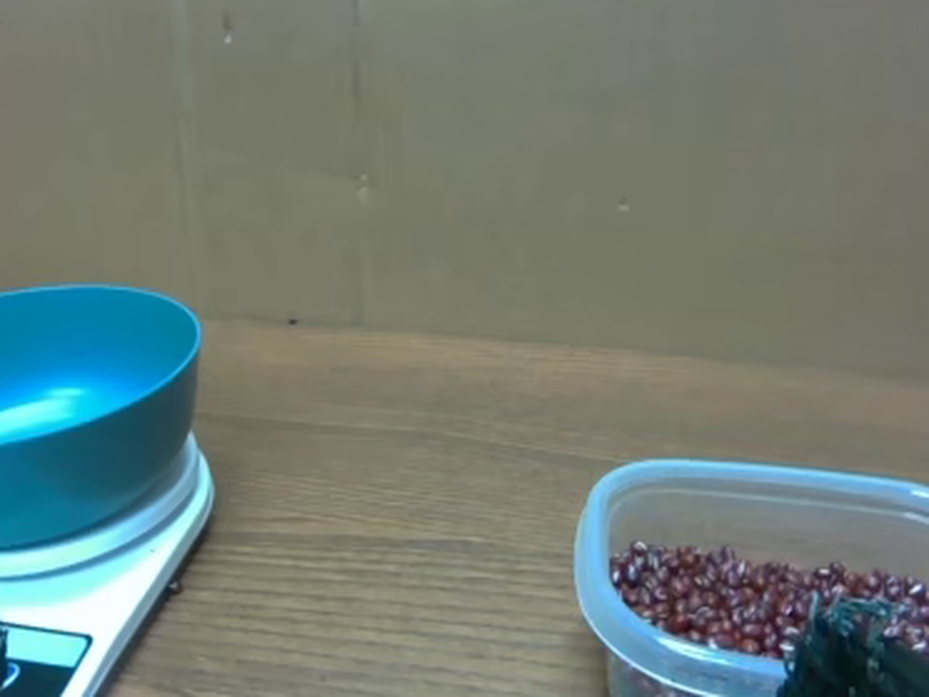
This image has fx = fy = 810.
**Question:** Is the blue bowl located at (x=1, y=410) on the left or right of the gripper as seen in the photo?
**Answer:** Left

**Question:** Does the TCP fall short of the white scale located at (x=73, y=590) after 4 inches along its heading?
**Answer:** Yep

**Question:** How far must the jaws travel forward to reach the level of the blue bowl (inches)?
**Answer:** 12.1 inches

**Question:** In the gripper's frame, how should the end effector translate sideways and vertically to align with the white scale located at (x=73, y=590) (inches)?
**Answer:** Left: 5.5 inches; down: 6.4 inches

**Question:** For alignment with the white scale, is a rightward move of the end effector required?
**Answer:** Nope

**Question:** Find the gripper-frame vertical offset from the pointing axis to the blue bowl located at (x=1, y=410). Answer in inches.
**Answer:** Down: 5.4 inches

